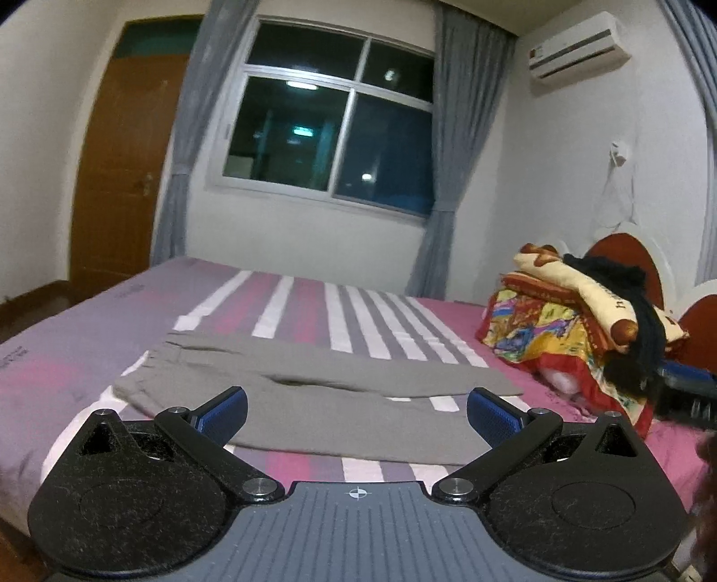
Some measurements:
Distance (the surface at (363,148), the surface at (101,105)): 205 cm
Distance (the surface at (350,211), the surface at (153,142)): 149 cm
Distance (the surface at (106,322), the surface at (359,210)): 189 cm
distance from camera to the surface at (106,322): 63 cm
the surface at (359,210) depth from viewpoint: 226 cm
